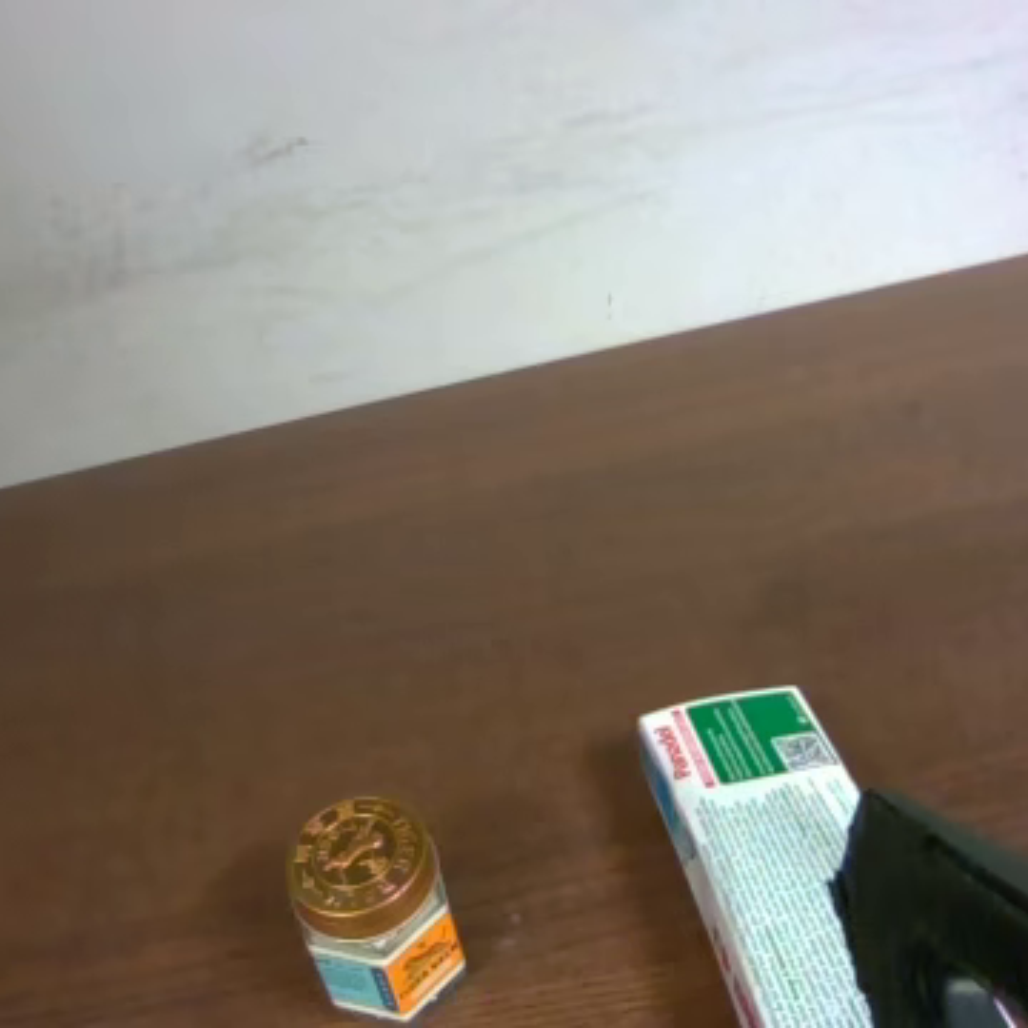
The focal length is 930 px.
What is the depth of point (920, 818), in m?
0.08
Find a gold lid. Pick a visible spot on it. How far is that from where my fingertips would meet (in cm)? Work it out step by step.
Where the fingertips would meet: at (393, 845), depth ≈ 9.5 cm
Gold lid: at (364, 858), depth ≈ 24.0 cm
Ahead = object depth − fingertip depth = 24.0 − 9.5 = 14.5 cm
Right of the fingertips ≈ -0.9 cm
Down from the fingertips ≈ 5.5 cm
Distance = √(ahead² + right² + down²) = √(14.5² + (-0.9)² + 5.5²) = 15.5 cm
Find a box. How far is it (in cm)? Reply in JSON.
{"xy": [752, 783], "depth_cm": 26.3}
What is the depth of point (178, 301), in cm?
60.0
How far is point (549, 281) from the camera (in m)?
0.61
